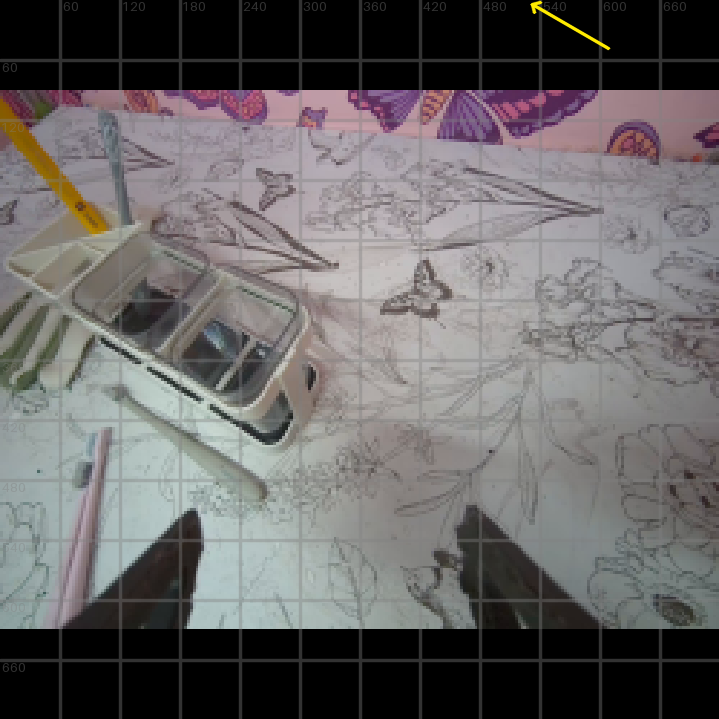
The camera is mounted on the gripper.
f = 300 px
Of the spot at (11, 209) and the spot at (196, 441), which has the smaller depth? The spot at (196, 441)
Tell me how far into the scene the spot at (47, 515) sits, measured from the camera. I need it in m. Approx. 0.223 m
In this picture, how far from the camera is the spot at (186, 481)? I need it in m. Approx. 0.240 m
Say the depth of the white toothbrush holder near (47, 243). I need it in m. Approx. 0.216 m
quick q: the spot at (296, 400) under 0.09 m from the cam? No
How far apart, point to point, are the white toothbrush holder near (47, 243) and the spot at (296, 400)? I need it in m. Approx. 0.231 m
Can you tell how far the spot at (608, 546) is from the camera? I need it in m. Approx. 0.236 m
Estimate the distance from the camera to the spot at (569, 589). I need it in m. Approx. 0.222 m
